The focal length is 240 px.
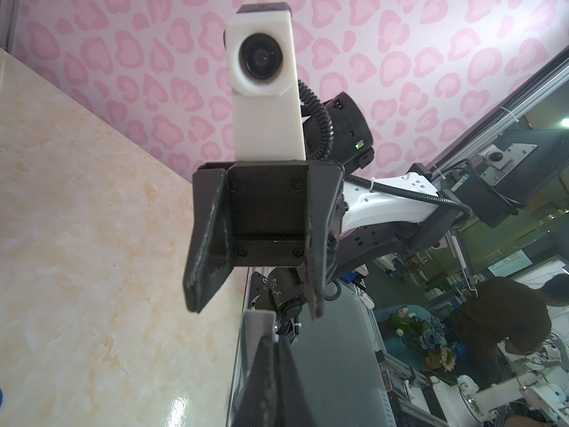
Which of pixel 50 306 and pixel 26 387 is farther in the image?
pixel 50 306

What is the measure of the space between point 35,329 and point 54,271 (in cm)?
7.7

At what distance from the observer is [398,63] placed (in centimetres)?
57.7

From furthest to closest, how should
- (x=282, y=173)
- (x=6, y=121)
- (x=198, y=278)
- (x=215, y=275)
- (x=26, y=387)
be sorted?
(x=6, y=121), (x=26, y=387), (x=282, y=173), (x=215, y=275), (x=198, y=278)

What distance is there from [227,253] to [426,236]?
0.339m

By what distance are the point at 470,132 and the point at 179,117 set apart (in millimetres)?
780

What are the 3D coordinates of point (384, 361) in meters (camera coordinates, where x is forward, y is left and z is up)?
(0.763, -0.310, -0.432)

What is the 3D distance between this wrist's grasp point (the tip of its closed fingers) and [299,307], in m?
0.377

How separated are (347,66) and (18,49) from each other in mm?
782

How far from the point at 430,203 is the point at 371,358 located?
58.7 centimetres

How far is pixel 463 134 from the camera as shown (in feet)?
2.203

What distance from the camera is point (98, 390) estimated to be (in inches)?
11.17

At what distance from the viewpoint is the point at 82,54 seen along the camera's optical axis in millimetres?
544

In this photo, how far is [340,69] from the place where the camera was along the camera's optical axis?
580 millimetres

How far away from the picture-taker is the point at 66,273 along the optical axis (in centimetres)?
33.0

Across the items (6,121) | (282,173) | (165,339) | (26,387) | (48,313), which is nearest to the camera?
(282,173)

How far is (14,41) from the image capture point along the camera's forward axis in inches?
20.35

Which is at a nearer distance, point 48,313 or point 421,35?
point 48,313

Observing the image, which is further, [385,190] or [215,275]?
[385,190]

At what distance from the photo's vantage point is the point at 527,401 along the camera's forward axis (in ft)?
2.362

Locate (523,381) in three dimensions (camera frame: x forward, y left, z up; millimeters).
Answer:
(747, -707, -467)

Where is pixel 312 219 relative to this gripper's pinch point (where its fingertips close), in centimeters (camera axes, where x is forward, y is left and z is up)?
(2.0, -1.9, 4.8)

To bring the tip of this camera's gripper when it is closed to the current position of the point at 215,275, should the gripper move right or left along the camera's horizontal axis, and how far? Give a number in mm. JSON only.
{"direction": "left", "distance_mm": 30}

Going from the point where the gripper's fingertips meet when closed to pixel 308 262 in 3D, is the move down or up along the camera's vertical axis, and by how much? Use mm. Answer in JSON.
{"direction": "up", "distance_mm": 31}

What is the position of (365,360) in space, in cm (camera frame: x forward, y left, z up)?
(71.9, -23.6, -40.7)

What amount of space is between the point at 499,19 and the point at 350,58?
0.315 metres

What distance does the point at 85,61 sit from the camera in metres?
0.550
